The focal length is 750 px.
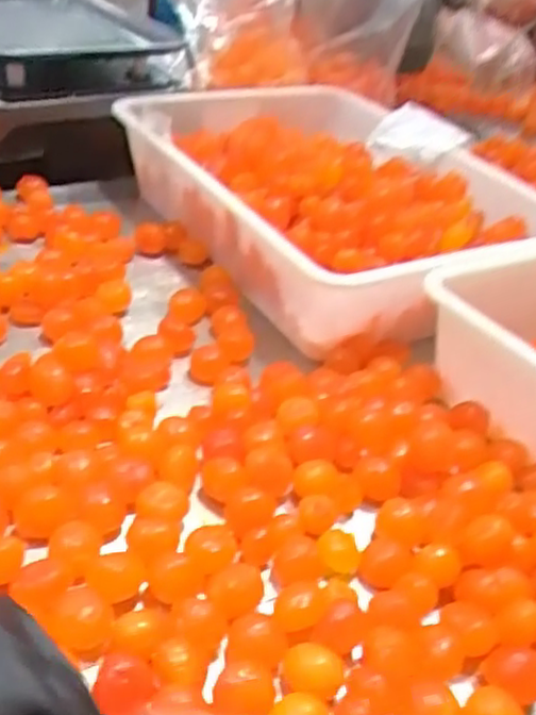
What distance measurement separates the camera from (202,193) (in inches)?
28.00

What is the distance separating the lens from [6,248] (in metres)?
0.726

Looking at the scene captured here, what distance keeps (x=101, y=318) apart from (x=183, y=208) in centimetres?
20.7

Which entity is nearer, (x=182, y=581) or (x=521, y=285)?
(x=182, y=581)

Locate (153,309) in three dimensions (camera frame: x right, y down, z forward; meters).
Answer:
(-0.102, -0.042, 0.666)

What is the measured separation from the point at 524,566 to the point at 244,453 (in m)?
0.186

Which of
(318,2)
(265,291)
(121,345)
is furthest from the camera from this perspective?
(318,2)

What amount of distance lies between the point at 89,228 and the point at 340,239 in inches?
9.83

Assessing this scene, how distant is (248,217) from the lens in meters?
0.635

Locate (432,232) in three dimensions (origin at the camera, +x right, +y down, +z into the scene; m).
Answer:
(0.142, -0.107, 0.675)

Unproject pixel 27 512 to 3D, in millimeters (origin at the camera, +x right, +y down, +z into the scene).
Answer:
(-142, 91, 429)

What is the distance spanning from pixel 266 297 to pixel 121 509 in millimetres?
273

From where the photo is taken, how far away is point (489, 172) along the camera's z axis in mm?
767

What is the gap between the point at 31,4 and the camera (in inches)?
39.90

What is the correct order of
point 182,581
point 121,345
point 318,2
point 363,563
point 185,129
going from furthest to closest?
1. point 318,2
2. point 185,129
3. point 121,345
4. point 363,563
5. point 182,581

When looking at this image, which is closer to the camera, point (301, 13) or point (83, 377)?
point (83, 377)

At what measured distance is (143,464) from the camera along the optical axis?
1.570 ft

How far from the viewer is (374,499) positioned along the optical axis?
1.636 ft

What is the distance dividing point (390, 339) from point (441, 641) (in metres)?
0.291

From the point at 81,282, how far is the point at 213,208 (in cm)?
14.0

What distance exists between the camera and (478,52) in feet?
3.596

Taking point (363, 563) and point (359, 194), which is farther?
point (359, 194)

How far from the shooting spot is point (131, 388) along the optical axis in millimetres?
536
